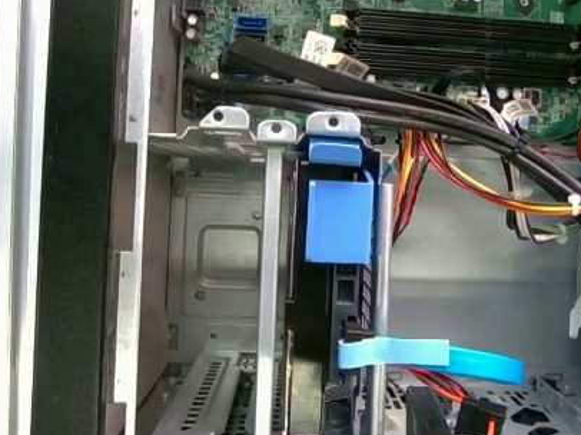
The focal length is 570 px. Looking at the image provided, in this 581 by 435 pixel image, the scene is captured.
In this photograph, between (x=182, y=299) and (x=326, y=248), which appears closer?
(x=326, y=248)

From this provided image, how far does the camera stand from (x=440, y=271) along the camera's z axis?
338 millimetres

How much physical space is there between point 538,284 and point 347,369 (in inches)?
8.02

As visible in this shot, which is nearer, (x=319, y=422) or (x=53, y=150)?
(x=53, y=150)

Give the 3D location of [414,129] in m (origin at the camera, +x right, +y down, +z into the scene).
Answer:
(0.057, -0.040, 0.254)

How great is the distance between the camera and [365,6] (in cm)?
31.5

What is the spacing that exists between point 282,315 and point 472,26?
0.699 feet

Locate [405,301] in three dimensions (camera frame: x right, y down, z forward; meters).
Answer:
(0.069, 0.050, 0.339)

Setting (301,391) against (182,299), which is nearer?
(301,391)

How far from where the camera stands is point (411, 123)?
9.91 inches

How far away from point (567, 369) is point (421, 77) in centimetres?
20.2

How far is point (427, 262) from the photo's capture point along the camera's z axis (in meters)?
0.338

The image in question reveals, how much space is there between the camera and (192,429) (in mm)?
228

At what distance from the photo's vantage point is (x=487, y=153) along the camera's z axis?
0.331m

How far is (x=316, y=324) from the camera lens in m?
0.187

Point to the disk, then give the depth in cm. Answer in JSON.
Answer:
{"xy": [337, 226], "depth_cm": 17.9}

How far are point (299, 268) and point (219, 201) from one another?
6.20 inches

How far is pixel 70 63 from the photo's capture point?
16.1 cm
